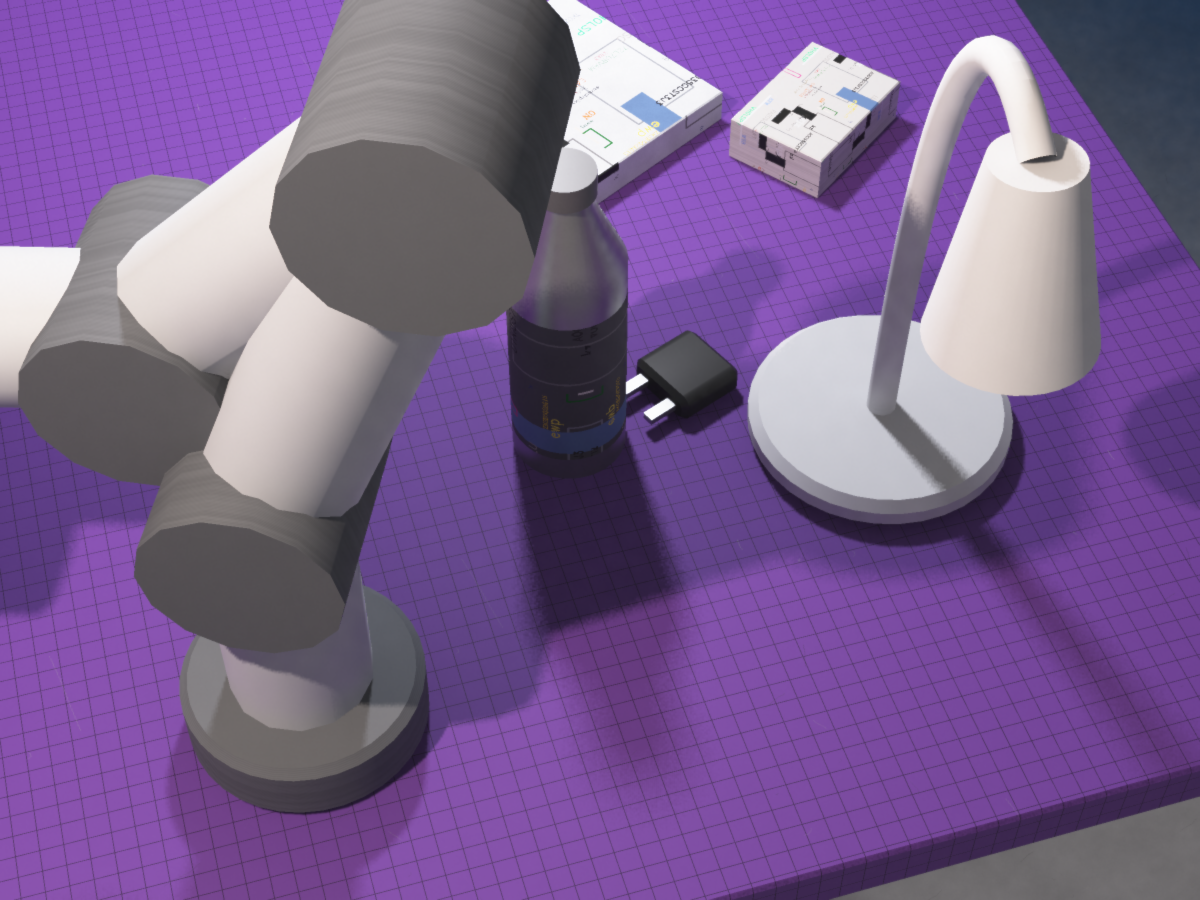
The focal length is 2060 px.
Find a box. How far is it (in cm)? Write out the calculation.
Position in the image: (814, 119)
Edges: (774, 79), (855, 158)
Span in the image = sqrt((855 - 774)^2 + (158 - 79)^2) = 113 px
Actual span: about 6.7 cm
Depth = focal length * actual span / span in the image = 2060 * 6.7 / 113 = 122.1 cm
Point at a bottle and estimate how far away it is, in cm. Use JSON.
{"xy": [571, 334], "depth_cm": 97.1}
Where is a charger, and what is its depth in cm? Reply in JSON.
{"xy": [683, 377], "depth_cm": 107.5}
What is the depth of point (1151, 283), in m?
1.142
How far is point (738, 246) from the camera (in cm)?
116.1
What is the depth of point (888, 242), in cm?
116.3
